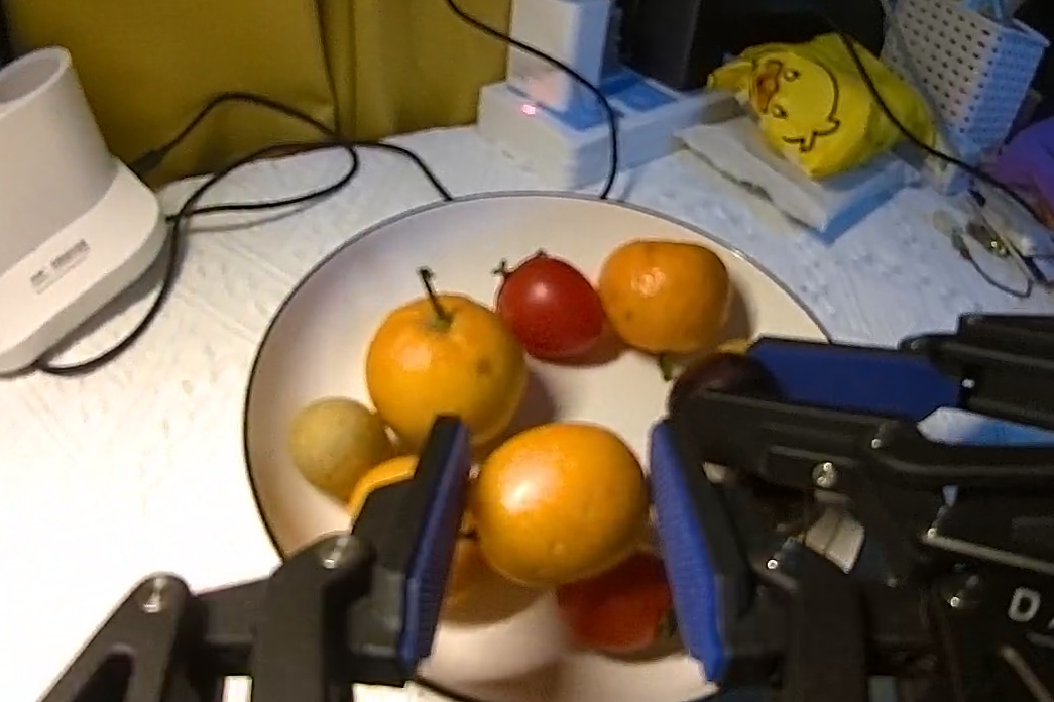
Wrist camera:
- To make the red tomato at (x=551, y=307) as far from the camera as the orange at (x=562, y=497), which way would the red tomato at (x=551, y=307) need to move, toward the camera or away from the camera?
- Toward the camera.
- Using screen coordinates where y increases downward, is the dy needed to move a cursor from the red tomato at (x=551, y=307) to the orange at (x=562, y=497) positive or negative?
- Positive.
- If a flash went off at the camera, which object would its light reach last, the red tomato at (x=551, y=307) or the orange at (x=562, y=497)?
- The red tomato.
